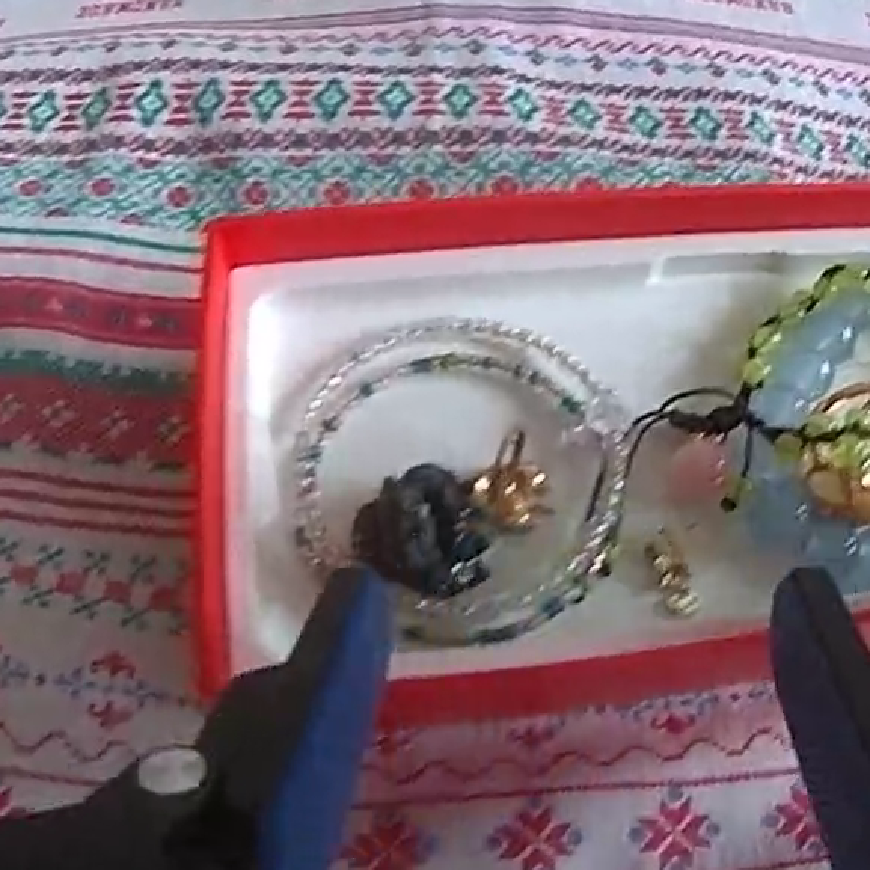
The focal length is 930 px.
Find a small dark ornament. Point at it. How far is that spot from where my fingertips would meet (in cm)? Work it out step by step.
Where the fingertips would meet: pixel (573, 606), depth ≈ 13.1 cm
Small dark ornament: pixel (416, 537), depth ≈ 15.8 cm
Forward = object depth - fingertip depth = 15.8 - 13.1 = 2.7 cm
Right of the fingertips ≈ -2.7 cm
Down from the fingertips ≈ -0.5 cm
Total distance = sqrt(forward^2 + right^2 + down^2) = sqrt(2.7^2 + (-2.7)^2 + (-0.5)^2) = 3.9 cm
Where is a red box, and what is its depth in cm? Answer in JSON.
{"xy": [652, 210], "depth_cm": 19.1}
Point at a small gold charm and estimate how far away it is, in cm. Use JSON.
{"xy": [668, 564], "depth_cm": 17.1}
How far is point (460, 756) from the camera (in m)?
0.180
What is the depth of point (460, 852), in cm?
16.4
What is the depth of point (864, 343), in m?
0.194
